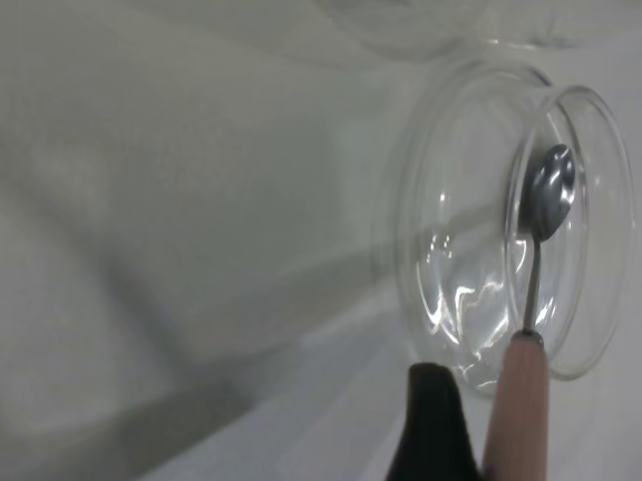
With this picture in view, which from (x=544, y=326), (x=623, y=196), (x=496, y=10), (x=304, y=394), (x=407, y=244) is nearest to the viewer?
(x=304, y=394)

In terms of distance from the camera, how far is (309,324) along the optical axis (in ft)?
0.479

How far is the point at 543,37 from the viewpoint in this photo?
0.218m

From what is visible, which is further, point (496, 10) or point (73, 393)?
point (496, 10)

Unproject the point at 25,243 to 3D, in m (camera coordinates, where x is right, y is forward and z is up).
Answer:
(-0.043, 0.102, 0.000)

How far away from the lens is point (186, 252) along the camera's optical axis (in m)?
0.123

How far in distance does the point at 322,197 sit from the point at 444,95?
5.3 cm

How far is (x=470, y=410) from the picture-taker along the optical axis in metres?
0.194

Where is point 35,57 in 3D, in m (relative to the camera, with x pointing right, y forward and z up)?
(-0.042, 0.103, 0.027)

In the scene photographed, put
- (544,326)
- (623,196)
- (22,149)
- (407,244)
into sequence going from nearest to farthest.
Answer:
(22,149) → (407,244) → (544,326) → (623,196)

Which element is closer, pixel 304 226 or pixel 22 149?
pixel 22 149

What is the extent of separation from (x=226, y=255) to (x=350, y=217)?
0.036m

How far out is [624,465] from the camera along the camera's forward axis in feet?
0.944

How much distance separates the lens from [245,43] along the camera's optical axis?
132 mm

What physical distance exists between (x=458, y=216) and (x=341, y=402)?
63 mm

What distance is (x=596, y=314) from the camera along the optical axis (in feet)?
0.852

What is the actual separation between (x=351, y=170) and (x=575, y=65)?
0.124 metres

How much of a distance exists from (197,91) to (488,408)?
130 millimetres

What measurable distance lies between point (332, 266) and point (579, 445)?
0.155 metres

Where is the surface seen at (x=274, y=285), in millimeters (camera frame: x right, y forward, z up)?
(-9, 138, -9)

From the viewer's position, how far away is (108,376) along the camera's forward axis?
0.368ft

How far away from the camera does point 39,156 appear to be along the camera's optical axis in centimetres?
10.4

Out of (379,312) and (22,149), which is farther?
(379,312)
